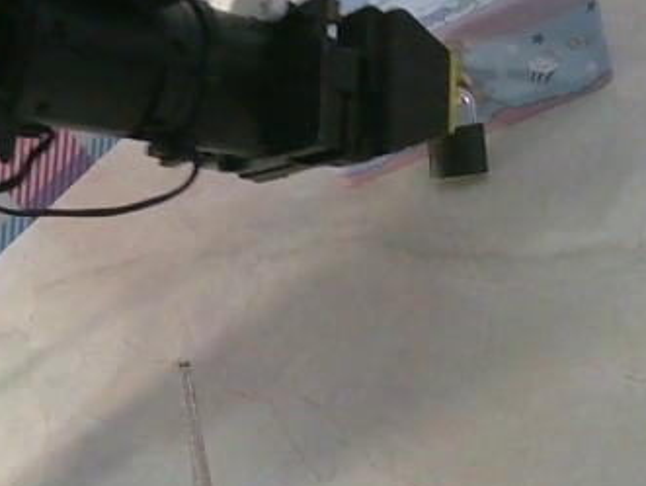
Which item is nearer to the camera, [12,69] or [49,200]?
[12,69]

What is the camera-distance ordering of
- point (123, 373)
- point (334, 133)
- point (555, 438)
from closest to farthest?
point (334, 133), point (555, 438), point (123, 373)

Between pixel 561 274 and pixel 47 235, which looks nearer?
pixel 561 274

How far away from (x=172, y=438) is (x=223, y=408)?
3.3 cm

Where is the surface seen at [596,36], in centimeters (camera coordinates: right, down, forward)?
(14.8, -11.2, 45.6)

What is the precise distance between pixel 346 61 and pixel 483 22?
0.532 ft

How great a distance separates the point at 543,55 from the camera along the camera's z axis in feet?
1.496

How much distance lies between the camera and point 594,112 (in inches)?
18.16

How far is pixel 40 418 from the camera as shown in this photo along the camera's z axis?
18.52 inches

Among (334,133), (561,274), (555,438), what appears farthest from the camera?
(561,274)

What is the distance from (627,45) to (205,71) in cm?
30.6

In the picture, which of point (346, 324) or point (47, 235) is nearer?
point (346, 324)

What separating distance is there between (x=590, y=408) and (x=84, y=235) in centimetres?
42.0

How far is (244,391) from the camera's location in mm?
416

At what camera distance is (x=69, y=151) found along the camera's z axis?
0.747 meters

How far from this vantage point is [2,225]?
0.721m

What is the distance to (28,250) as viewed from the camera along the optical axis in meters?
0.633

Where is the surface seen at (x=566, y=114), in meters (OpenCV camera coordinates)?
(0.137, -0.072, 0.469)

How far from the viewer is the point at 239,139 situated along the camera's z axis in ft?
1.019

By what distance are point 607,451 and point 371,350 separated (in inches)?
4.97

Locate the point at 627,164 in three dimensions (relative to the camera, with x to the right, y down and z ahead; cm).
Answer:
(15.4, -3.9, 42.3)

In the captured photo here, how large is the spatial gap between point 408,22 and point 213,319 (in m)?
0.224

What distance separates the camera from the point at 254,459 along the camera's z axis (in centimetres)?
38.0
